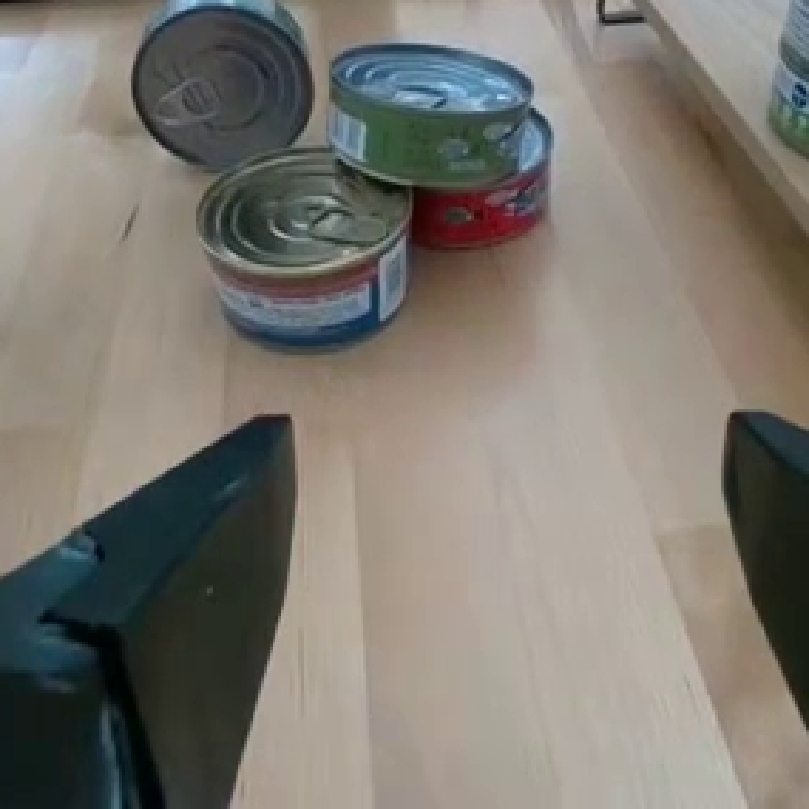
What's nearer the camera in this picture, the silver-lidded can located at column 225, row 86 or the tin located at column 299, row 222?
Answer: the tin
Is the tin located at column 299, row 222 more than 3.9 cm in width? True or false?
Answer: true
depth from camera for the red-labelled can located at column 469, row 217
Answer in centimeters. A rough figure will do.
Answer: 40 cm
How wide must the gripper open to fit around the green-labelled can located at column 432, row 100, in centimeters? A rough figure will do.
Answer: 8 cm
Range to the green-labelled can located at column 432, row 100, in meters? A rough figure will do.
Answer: 0.36 m
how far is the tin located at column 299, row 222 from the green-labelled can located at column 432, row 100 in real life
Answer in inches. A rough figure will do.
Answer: 3 in
